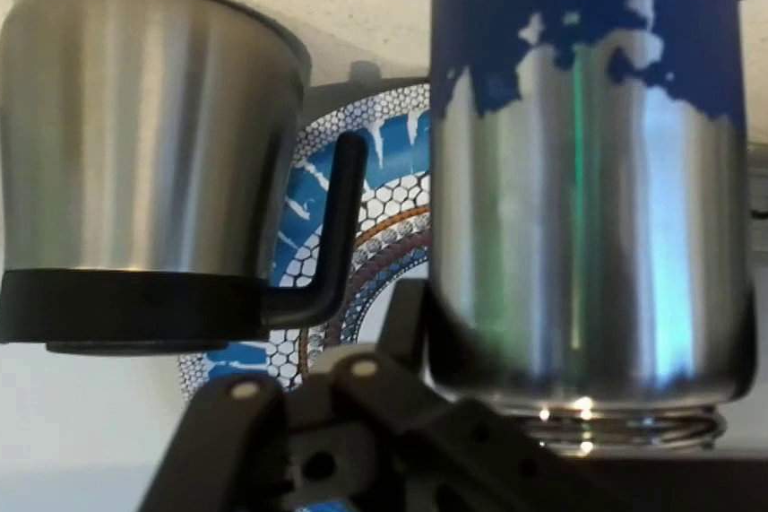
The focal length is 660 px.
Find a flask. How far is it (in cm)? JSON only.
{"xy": [587, 195], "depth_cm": 13.1}
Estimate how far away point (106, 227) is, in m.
0.31
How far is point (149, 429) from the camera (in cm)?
55.3
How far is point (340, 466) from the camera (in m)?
0.12
